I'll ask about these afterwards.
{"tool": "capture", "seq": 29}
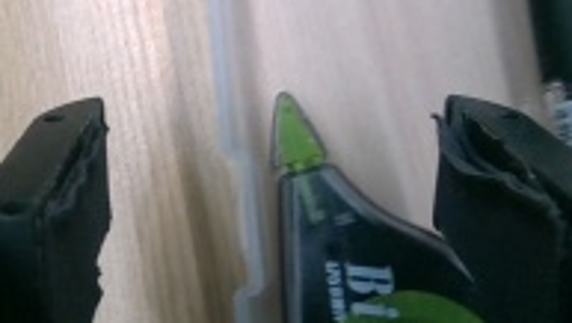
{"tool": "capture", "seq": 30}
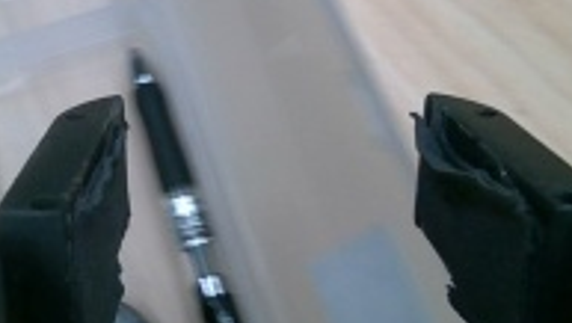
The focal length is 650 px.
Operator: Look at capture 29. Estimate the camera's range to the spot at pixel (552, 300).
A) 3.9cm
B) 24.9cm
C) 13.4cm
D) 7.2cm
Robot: D) 7.2cm
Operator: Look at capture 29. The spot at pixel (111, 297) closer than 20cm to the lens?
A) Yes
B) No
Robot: A) Yes
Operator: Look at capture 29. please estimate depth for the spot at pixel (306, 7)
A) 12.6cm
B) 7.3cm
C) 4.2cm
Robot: A) 12.6cm
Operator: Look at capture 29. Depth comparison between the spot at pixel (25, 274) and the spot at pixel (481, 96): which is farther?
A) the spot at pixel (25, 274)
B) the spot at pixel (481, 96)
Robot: B) the spot at pixel (481, 96)
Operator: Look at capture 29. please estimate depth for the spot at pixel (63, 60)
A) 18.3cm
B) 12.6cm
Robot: B) 12.6cm
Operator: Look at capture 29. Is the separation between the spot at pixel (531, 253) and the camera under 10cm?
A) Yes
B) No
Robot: A) Yes
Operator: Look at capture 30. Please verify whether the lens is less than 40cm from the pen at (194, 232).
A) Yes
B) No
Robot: A) Yes
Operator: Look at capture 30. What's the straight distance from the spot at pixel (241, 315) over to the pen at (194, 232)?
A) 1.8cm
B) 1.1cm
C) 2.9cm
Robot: C) 2.9cm
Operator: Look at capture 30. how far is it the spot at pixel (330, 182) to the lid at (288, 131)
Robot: 2.2cm
